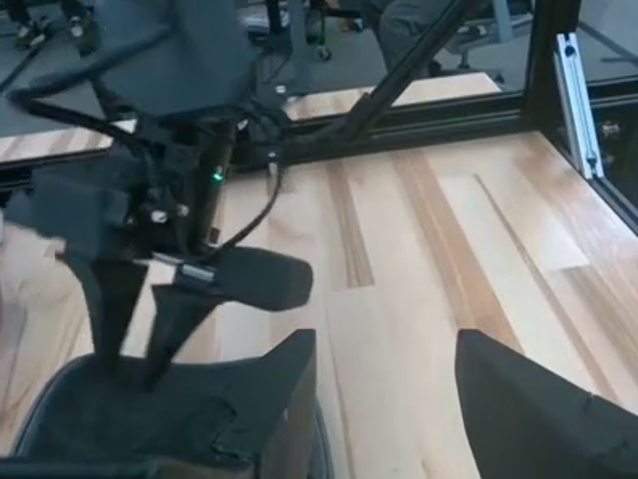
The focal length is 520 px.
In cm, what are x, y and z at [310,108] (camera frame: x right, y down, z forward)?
(-1.1, -17.5, 71.3)

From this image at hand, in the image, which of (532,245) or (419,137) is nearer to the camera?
(532,245)

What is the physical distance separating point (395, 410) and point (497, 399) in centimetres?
26.5

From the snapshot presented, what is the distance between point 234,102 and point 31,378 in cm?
29.3

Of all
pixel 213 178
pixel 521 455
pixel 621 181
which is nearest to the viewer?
pixel 521 455

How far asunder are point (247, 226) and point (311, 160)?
157 mm

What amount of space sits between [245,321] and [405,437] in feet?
0.520

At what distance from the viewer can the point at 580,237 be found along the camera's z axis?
17.46 inches

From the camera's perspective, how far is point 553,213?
475mm

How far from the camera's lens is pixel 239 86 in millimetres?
227

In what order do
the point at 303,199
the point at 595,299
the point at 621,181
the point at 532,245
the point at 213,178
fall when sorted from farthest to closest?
the point at 621,181 → the point at 303,199 → the point at 532,245 → the point at 595,299 → the point at 213,178

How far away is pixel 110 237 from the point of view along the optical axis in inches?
10.10

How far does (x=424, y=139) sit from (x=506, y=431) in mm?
546

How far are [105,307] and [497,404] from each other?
0.904ft

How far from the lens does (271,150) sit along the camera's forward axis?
0.580 m

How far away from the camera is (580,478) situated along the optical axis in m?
0.059

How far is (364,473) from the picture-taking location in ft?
0.989

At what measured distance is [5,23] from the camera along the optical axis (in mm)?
4363

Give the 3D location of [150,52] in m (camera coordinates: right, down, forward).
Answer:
(-0.069, -0.076, 0.220)

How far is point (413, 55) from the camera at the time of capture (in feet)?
1.770

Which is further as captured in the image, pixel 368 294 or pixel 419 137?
pixel 419 137

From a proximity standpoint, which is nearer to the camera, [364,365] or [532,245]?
[364,365]

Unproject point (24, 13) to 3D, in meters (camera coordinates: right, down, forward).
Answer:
(-2.332, -1.789, 4.312)
